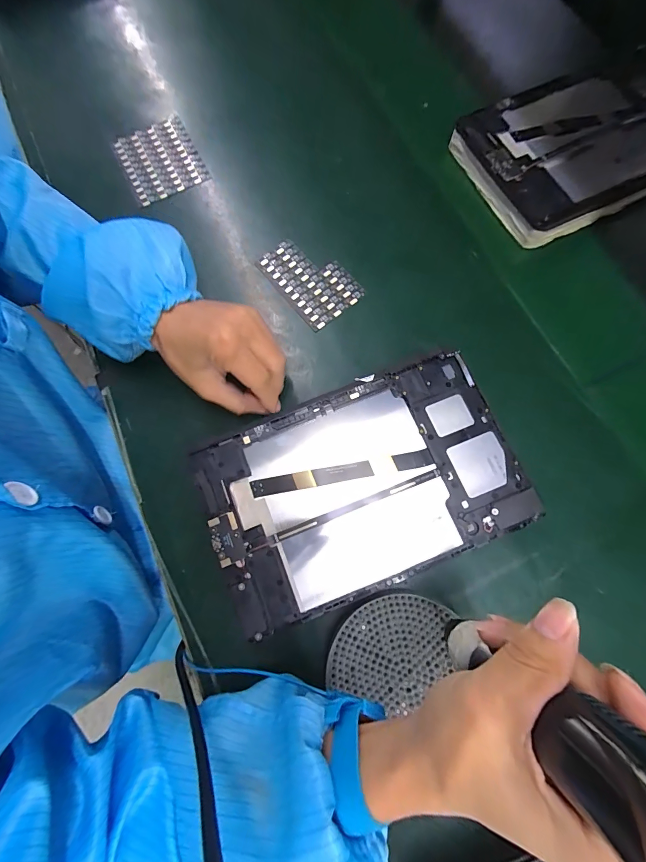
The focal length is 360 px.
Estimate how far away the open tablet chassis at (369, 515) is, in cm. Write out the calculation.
Opposite edges: (216, 556), (499, 427)
Real size ≈ 24.4 cm
Size in the image = √((499 - 216)² + (556 - 427)²) = 311 px
Depth = focal length × real size / size in the image = 360 × 24.4 / 311 = 28.2 cm
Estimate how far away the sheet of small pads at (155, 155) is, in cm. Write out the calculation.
Opposite edges: (125, 177), (195, 147)
Real size ≈ 8.4 cm
Size in the image = √((195 - 125)² + (177 - 147)²) = 76 px
Depth = focal length × real size / size in the image = 360 × 8.4 / 76 = 39.8 cm
